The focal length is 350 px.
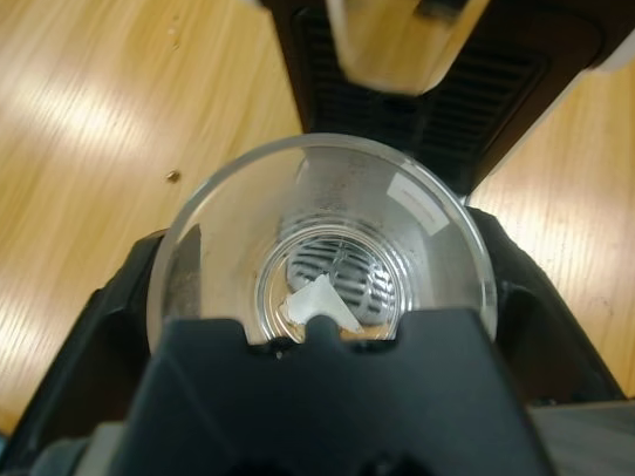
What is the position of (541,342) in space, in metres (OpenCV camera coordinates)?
(0.051, 0.024, 0.078)

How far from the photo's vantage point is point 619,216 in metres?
0.184

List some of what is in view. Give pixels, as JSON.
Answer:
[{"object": "glass", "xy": [319, 232]}]

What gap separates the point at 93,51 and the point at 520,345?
312 millimetres

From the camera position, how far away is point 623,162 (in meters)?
0.191

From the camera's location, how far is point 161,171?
220 millimetres

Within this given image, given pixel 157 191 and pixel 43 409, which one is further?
pixel 157 191

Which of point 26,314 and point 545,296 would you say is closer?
point 545,296

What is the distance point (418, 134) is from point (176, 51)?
0.194 metres

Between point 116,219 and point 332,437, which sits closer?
point 332,437

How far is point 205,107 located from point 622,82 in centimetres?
25.4

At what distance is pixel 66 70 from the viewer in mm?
248

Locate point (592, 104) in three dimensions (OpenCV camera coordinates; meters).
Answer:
(0.160, -0.077, 0.201)

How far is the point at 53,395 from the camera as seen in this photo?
0.063m

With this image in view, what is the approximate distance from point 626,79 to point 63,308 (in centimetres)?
36.0

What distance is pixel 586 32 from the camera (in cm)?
7.6

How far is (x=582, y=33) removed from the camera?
3.01 inches

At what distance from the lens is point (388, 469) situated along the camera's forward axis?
4.0 cm
